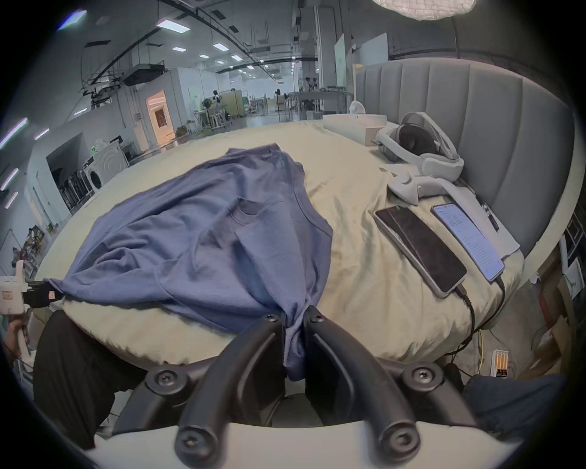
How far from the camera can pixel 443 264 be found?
0.162 metres

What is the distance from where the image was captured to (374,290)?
0.526 ft

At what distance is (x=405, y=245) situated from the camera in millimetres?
192

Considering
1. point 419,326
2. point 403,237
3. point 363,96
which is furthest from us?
point 363,96

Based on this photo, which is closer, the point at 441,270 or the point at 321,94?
the point at 441,270

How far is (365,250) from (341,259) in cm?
3.4

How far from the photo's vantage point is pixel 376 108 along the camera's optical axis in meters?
0.625

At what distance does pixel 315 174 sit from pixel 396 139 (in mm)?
258

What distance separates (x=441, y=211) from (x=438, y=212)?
12 mm

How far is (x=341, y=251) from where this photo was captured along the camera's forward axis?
19.9cm

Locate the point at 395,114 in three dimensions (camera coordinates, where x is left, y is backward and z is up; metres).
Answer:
(-0.417, -0.513, 0.492)

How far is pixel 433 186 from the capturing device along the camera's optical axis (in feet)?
0.868

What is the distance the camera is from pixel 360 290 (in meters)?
0.162

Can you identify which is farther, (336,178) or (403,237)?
(336,178)

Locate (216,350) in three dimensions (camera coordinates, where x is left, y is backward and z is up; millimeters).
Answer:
(71, -127, -106)

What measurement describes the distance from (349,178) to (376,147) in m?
0.275

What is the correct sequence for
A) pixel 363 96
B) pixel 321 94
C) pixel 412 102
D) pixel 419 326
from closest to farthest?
pixel 419 326 < pixel 412 102 < pixel 363 96 < pixel 321 94

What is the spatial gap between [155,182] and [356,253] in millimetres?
612

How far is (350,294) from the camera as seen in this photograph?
0.161 meters

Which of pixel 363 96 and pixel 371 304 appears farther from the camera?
pixel 363 96

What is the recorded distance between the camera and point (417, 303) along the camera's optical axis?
142 millimetres

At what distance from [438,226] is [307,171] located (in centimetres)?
27.1

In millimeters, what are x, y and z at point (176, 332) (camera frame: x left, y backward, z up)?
(123, -137, -103)
